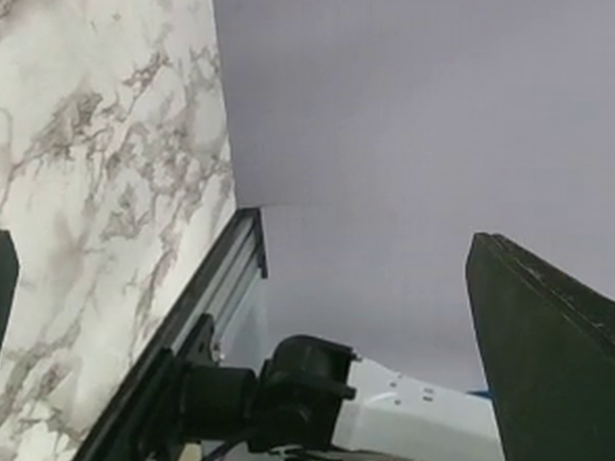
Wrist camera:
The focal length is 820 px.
> Depth reading at the spot at (449,71)?
34.5 in
> Let me check the distance from the spot at (248,169) to the spot at (198,117).
7.0 in
> the spot at (173,15) further from lens than the spot at (90,98)
yes
> Is it the spot at (248,169) or the spot at (198,117) that's farther from the camera?
the spot at (248,169)
